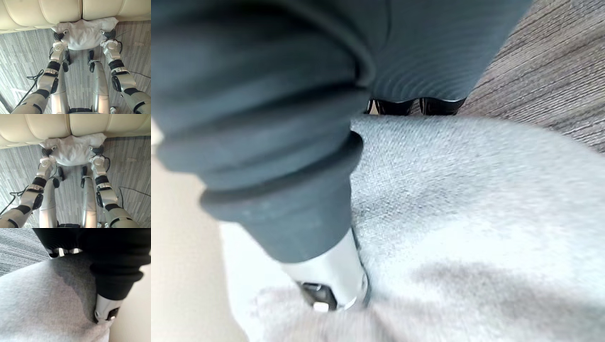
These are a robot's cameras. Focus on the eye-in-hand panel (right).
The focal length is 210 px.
Let me know whether the spot at (461,38) is farther from the camera than 3.3 centimetres. (yes/no)
=> yes
distance camera the spot at (340,271)
Measure in cm.
=> approximately 8.2 centimetres
Tell me the distance between the camera and the spot at (379,209). Measure in cm.
=> approximately 8.8 centimetres
How much farther into the scene does the spot at (390,265) lie than the spot at (366,65)? Measure in cm.
=> approximately 2.3 centimetres
Depth to the spot at (297,156), please. Measure in cm.
=> approximately 5.9 centimetres
Does the spot at (393,167) fall at a range of less than 4.7 centimetres from the camera? (yes/no)
=> no
I'd like to know the distance between the spot at (366,65) and the spot at (390,265). Measure in cm.
=> approximately 7.7 centimetres
